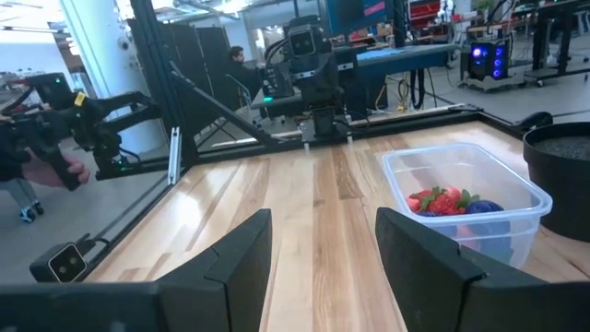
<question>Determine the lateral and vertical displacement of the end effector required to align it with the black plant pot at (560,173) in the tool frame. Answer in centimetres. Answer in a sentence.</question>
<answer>Aligning the claw with the black plant pot at (560,173) in the end effector's frame takes 25.2 cm to the right and 5.3 cm down.</answer>
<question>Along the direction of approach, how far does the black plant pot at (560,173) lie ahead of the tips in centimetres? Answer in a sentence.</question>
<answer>The axial distance from the jaws to the black plant pot is 18.0 cm.</answer>
